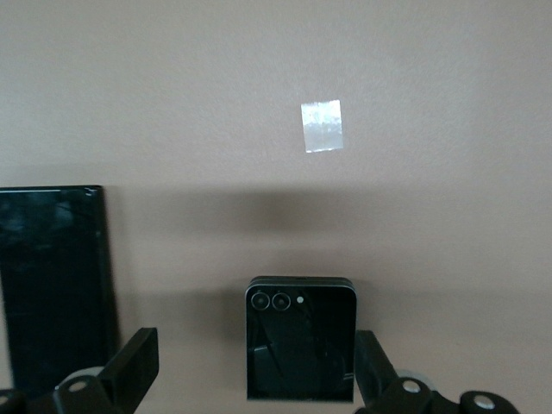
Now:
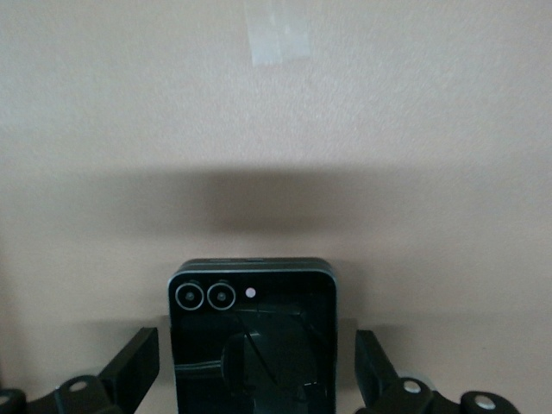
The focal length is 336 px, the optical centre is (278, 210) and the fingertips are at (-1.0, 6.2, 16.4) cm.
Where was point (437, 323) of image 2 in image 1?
[430, 312]
